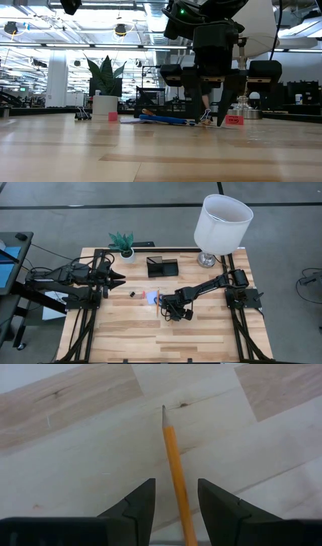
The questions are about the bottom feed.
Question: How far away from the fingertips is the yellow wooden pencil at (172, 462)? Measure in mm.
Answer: 16 millimetres

